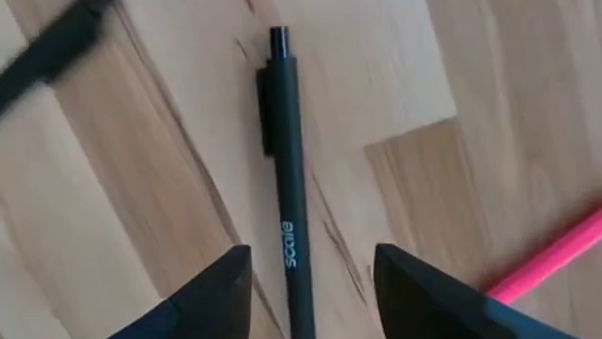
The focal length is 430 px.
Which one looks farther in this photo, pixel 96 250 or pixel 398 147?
pixel 96 250

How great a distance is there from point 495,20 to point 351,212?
0.252 feet

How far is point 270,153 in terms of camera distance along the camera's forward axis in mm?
151

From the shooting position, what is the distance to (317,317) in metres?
0.169

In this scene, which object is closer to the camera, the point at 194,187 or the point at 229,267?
the point at 229,267

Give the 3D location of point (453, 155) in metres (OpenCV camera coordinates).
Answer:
(0.052, -0.005, 0.147)

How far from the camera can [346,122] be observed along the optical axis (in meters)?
0.146

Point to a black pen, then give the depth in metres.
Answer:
(288, 208), 0.150 metres

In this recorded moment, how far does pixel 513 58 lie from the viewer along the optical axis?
137 mm

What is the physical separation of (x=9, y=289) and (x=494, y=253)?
0.202 metres

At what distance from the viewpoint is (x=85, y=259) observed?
17.0cm

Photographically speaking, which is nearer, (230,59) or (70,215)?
(230,59)

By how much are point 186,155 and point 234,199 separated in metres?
0.024

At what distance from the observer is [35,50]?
14.5 cm

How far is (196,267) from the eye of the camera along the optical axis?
167 millimetres

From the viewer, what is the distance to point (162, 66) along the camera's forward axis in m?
0.145

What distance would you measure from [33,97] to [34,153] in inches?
0.86

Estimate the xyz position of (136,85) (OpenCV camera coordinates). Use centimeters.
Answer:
(-5.8, -3.0, 14.8)
